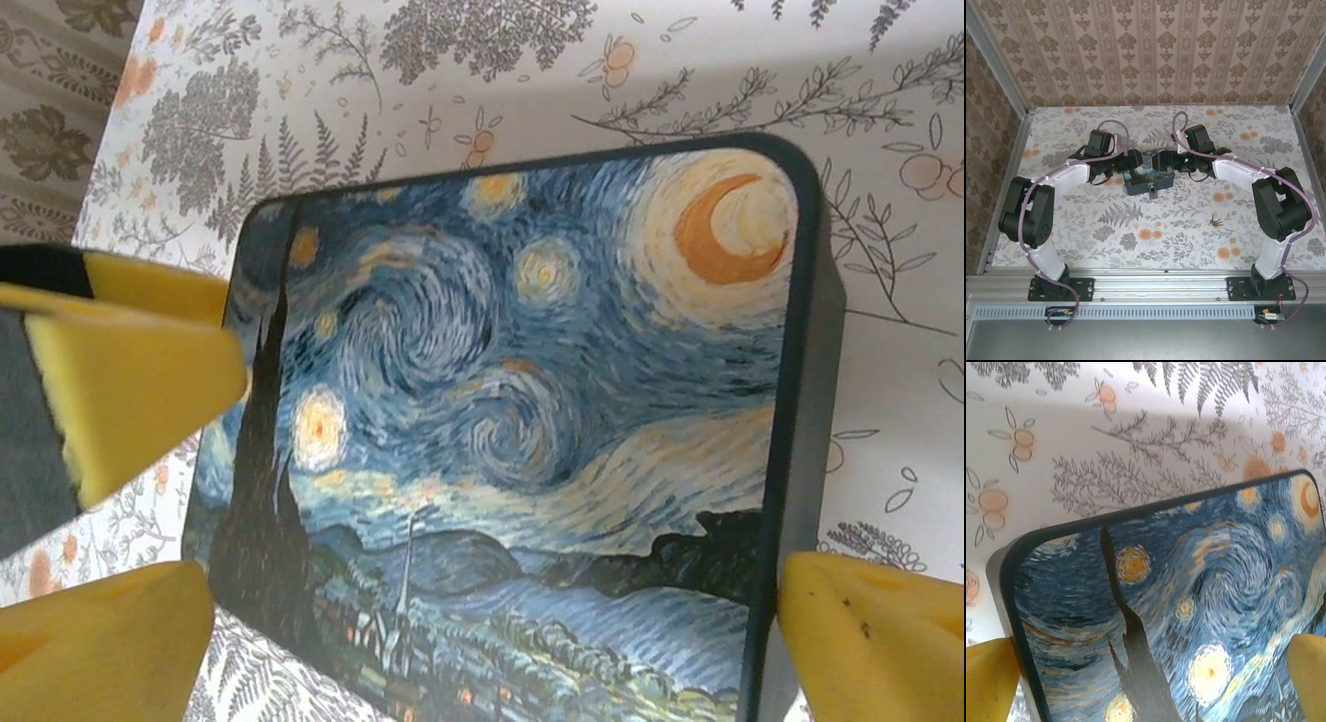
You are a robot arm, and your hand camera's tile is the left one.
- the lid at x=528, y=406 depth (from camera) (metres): 0.122
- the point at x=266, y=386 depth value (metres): 0.173
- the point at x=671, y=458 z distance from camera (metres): 0.103
